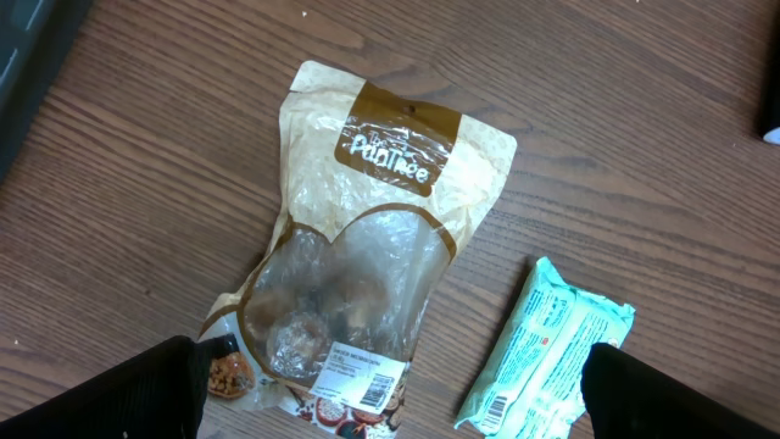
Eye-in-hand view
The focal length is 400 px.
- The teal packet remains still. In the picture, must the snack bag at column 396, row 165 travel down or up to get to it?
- down
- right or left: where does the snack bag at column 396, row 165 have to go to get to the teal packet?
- right
